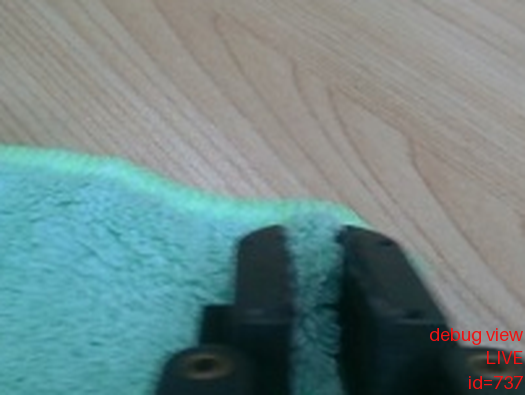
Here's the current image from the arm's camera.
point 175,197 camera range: 10.5 cm
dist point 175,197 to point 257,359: 4.2 cm
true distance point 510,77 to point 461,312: 6.4 cm
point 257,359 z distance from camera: 7.1 cm
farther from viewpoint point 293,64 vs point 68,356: point 293,64
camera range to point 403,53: 14.6 cm
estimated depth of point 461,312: 11.0 cm
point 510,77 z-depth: 14.1 cm
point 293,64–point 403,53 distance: 2.8 cm
